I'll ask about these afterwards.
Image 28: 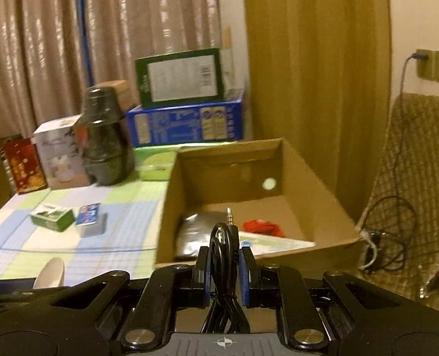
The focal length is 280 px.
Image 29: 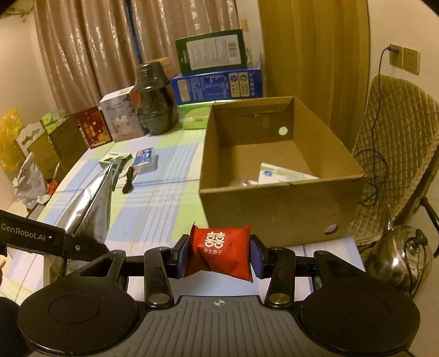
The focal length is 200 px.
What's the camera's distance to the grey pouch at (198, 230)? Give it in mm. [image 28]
402
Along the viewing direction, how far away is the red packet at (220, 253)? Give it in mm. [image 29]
121
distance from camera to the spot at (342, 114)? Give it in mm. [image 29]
756
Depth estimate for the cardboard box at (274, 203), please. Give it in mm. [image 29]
231
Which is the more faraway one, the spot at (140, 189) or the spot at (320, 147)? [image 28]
spot at (320, 147)
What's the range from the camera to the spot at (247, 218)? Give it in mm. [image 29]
246
